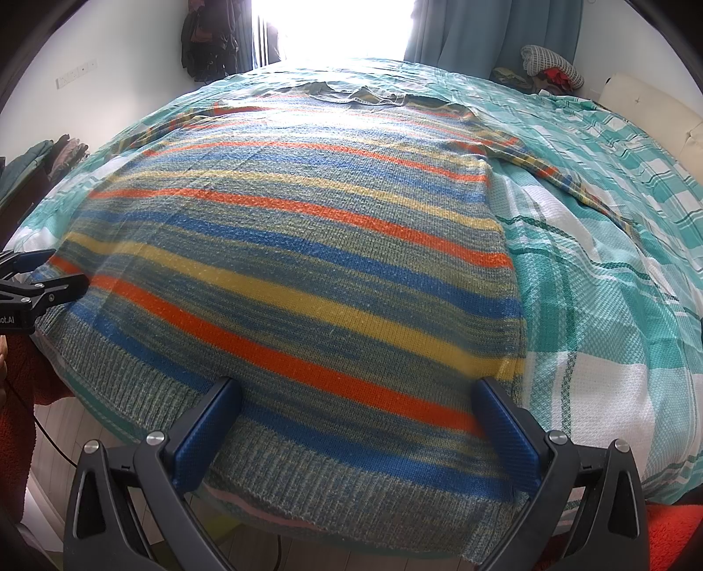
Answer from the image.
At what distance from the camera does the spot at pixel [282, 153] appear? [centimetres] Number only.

17.5

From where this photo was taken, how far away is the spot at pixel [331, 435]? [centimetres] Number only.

8.1

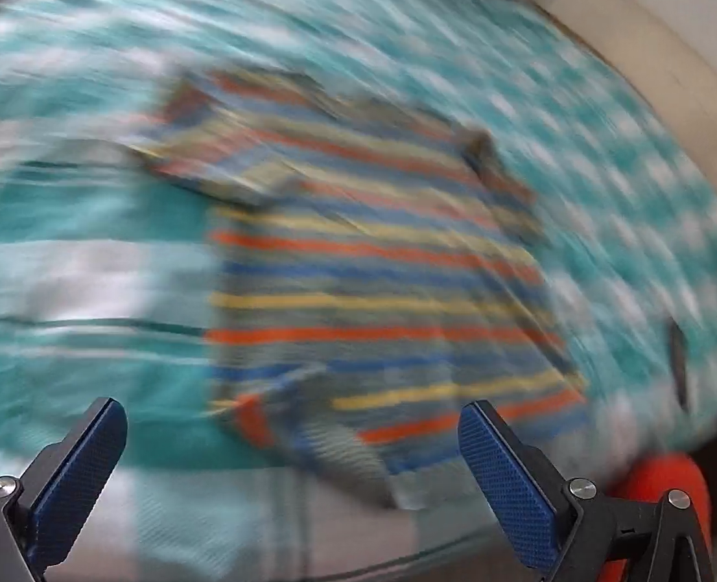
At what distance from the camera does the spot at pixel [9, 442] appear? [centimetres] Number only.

15.6

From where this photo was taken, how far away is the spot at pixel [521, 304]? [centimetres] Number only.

38.8

